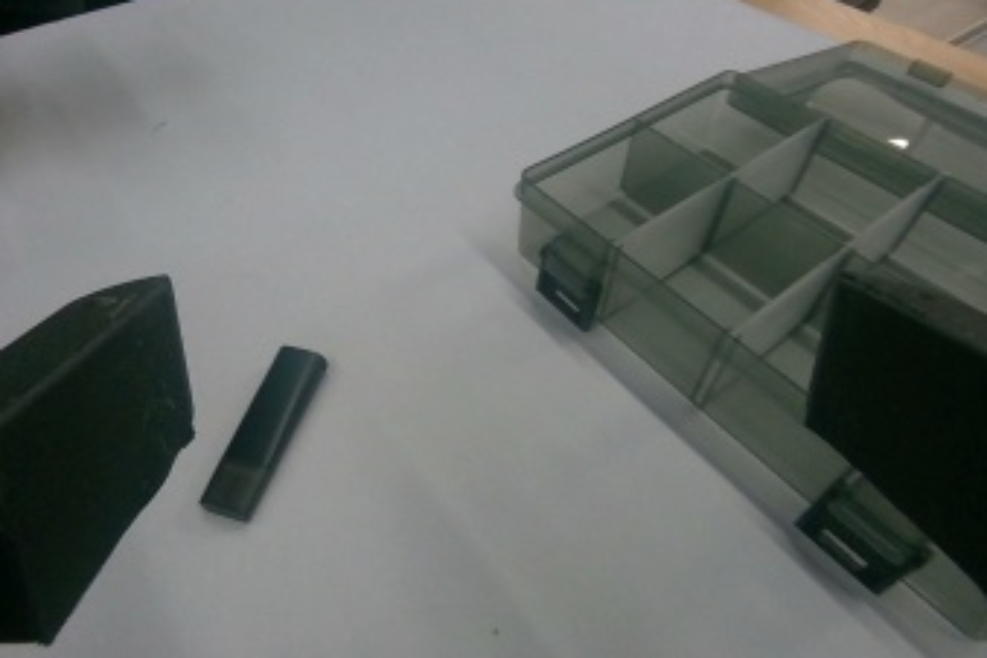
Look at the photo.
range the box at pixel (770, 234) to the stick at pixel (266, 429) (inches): 7.6
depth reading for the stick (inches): 8.2
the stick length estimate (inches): 2.4
